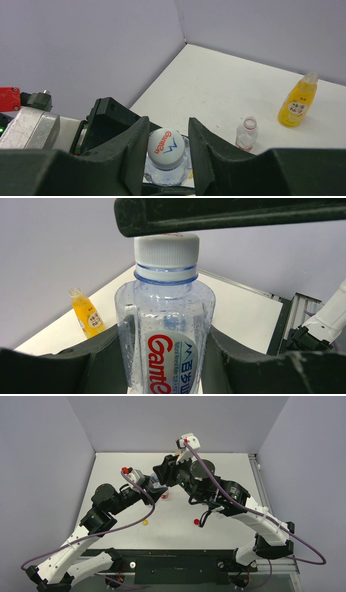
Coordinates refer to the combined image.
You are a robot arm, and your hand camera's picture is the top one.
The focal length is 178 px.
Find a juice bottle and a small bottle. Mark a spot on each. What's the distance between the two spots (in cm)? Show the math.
Juice bottle: at (297, 99), depth ≈ 48.1 cm
Small bottle: at (246, 135), depth ≈ 48.6 cm
Difference in the image plane ≈ 17.1 cm
Depth difference = 48.6 - 48.1 = 0.5 cm
Distance = √(difference in the image plane² + depth difference²) = √(17.1² + 0.5²) = 17.1 cm
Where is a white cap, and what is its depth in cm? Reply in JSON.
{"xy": [165, 148], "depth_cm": 14.2}
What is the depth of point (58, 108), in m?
0.596
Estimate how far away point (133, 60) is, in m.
0.765
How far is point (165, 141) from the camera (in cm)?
14.4
